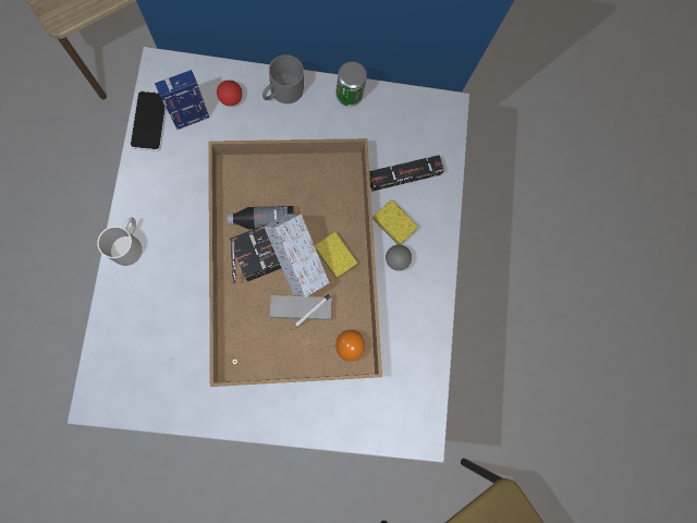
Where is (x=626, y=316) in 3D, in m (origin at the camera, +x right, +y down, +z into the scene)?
(1.153, 0.228, 2.328)

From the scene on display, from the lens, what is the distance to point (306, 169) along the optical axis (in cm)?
148.6

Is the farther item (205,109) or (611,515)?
(611,515)

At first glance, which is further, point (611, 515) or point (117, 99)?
point (117, 99)

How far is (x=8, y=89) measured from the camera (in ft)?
7.530

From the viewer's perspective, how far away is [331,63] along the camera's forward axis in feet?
5.397

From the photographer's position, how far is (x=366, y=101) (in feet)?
5.057

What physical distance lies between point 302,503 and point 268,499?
0.412 feet

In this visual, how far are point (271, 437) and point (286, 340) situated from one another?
0.233 metres

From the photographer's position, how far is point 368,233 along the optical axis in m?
1.419

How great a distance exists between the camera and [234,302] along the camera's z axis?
1403mm

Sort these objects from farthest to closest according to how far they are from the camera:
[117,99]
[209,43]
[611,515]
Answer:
[117,99] → [611,515] → [209,43]

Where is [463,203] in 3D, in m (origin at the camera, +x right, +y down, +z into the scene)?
(0.483, -0.245, 2.365)

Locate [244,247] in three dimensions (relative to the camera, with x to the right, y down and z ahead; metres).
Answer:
(-0.250, -0.033, 1.349)

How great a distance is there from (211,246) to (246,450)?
105.6 cm

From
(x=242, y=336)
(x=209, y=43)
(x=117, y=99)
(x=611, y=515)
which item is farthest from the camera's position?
(x=117, y=99)

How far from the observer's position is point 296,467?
6.904 ft

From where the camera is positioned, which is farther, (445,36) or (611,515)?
(611,515)

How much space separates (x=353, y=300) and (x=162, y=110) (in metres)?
0.706

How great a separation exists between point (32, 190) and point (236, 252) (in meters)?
1.345

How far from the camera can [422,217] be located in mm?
1490

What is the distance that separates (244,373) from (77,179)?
53.04 inches

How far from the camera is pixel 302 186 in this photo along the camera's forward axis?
4.842ft
